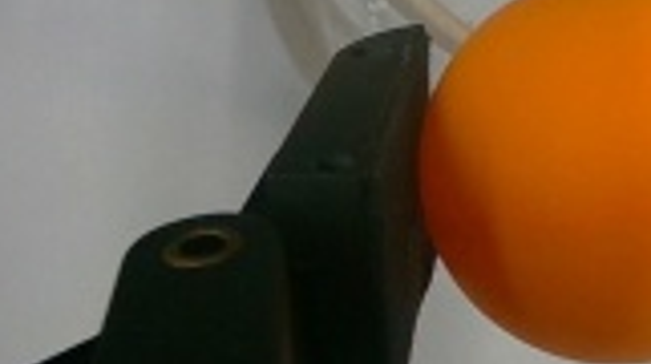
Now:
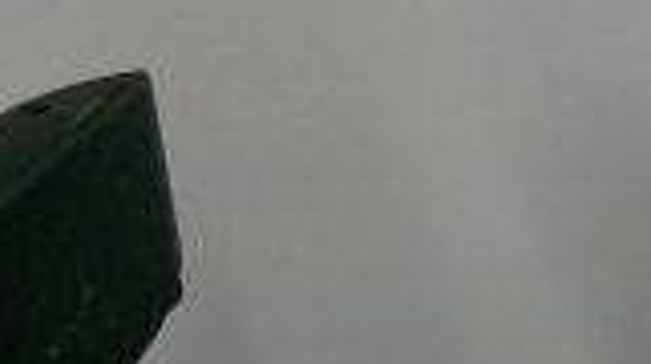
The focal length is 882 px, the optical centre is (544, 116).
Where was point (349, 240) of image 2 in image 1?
out of view
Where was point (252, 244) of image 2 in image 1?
out of view
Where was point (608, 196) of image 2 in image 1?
out of view
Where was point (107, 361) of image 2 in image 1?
on the gripper
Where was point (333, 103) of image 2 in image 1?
out of view
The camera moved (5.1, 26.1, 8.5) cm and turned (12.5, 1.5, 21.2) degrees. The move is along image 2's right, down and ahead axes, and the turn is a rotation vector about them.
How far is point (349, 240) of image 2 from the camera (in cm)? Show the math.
Same point in image 1: out of view, so can't triangulate
Estimated depth ≈ 16.4 cm
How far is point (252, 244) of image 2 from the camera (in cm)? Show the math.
Same point in image 1: out of view, so can't triangulate
Estimated depth ≈ 16.5 cm
